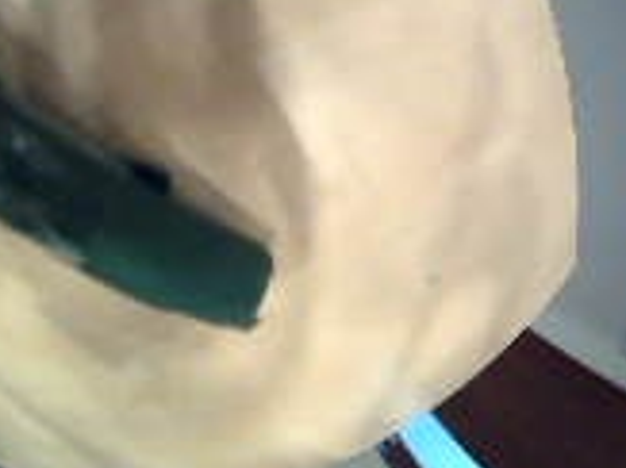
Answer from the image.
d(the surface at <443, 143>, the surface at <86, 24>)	0.167 metres
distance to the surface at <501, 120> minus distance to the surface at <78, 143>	0.066 metres
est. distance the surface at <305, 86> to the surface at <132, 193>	0.073 metres
